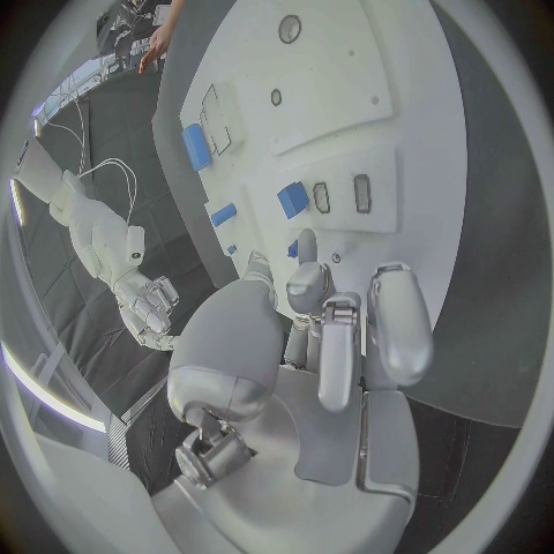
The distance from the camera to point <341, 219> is 129 millimeters.
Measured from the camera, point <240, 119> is 146 millimeters away.
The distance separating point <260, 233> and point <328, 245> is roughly 112 millimeters.
